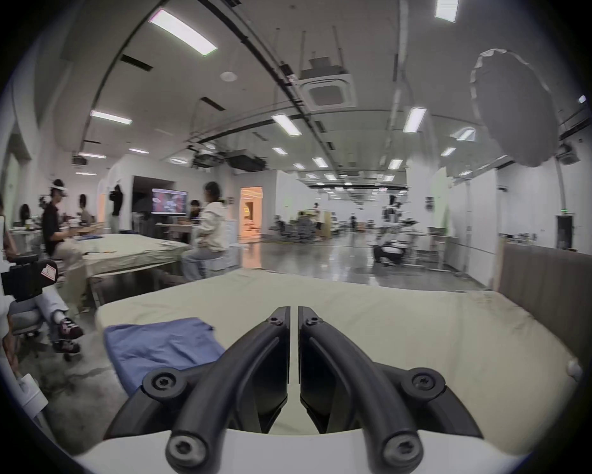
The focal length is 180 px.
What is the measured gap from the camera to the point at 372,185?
7.912m

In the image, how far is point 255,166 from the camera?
291.31 inches

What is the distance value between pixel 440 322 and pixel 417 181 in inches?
242.51

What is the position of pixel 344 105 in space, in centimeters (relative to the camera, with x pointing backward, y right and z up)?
(-300.0, 99.8, 268.4)

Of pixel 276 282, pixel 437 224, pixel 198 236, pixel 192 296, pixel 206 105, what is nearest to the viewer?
pixel 192 296

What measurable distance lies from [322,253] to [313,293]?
13.850ft

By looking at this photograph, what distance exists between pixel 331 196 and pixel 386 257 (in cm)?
512.9

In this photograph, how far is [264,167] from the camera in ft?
25.457

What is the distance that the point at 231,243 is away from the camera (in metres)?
2.903

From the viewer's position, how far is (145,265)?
124.7cm

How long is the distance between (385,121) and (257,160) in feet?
18.443

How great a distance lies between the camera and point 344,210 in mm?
7959

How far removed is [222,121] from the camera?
6359 mm

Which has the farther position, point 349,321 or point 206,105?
point 206,105

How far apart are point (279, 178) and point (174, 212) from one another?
14.858ft

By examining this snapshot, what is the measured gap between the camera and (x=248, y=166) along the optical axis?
7210mm

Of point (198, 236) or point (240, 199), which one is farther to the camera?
point (240, 199)

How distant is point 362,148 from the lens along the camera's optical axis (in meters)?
7.995

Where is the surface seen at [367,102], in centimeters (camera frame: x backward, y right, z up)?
(-493.6, 255.1, 475.7)

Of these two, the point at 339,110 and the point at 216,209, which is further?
the point at 339,110

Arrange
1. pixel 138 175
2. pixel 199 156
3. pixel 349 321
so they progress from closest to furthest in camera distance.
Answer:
pixel 349 321 < pixel 138 175 < pixel 199 156

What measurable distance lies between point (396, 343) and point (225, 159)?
7.838 metres

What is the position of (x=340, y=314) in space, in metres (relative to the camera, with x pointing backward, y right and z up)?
(-0.723, 0.192, -0.333)
